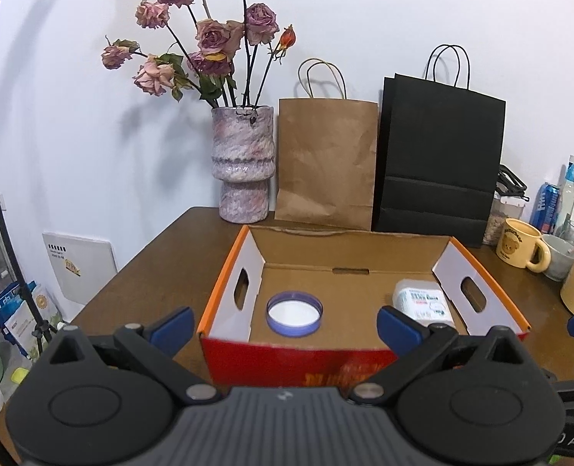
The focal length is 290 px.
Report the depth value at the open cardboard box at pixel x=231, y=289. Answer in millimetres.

about 305 millimetres

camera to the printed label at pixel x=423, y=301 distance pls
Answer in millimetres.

about 310 millimetres

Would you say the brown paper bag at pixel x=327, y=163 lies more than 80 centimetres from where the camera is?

no

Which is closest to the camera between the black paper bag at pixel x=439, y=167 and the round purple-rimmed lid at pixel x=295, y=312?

the round purple-rimmed lid

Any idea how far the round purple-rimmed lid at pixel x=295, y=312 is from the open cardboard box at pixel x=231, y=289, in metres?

about 0.087 metres

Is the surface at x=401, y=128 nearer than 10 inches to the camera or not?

no

